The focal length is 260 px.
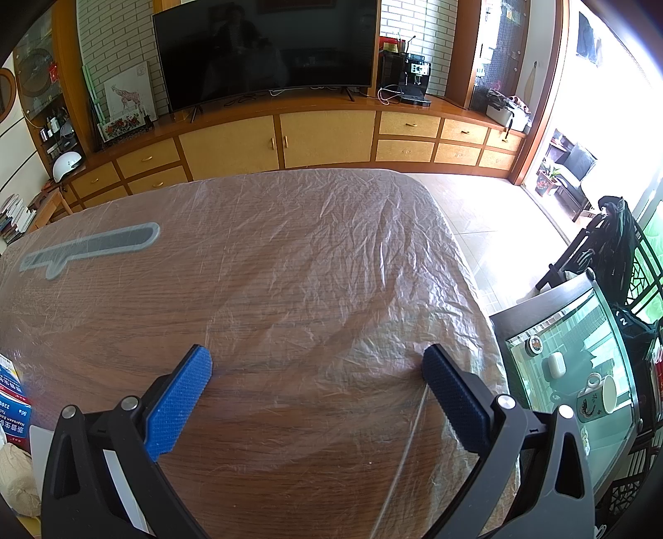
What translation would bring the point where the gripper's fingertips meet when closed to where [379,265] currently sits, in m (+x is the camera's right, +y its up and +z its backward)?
(0.033, 0.044, -0.013)

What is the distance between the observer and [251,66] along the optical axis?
1032 millimetres

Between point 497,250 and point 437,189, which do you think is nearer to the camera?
point 497,250

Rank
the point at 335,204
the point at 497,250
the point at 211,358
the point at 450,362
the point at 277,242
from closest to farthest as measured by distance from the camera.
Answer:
the point at 450,362
the point at 211,358
the point at 277,242
the point at 335,204
the point at 497,250

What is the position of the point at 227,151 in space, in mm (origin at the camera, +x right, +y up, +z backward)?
(-535, 739, -1272)

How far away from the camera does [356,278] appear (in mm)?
138

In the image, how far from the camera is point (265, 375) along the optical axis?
10.8 centimetres

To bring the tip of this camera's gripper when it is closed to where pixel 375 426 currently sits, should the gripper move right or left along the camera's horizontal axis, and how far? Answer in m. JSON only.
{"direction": "right", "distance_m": 0.022}

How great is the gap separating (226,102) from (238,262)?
1.678 meters

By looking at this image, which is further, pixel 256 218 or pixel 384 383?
pixel 256 218

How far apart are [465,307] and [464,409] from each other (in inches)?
2.88

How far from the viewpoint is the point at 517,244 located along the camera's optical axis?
1240 millimetres

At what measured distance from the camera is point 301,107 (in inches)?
45.45

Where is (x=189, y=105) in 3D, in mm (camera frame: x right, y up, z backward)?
(-793, 1050, -1124)

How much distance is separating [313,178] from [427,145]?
1.667 meters

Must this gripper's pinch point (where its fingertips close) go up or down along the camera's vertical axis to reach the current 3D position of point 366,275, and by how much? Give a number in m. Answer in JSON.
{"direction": "up", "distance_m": 0.039}

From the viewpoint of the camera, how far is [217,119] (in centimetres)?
110.0

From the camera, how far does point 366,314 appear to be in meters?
0.126

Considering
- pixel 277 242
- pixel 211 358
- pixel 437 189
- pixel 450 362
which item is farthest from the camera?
pixel 437 189

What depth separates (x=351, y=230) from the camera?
0.160 metres

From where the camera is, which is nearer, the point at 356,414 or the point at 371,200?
the point at 356,414

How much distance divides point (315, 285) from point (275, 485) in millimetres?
100

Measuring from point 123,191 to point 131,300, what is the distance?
1.742m

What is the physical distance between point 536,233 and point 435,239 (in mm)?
1890

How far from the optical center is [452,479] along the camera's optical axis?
0.076 meters

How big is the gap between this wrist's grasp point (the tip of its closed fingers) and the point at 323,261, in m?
0.049

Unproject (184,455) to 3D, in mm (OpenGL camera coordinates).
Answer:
(-61, -79, -82)
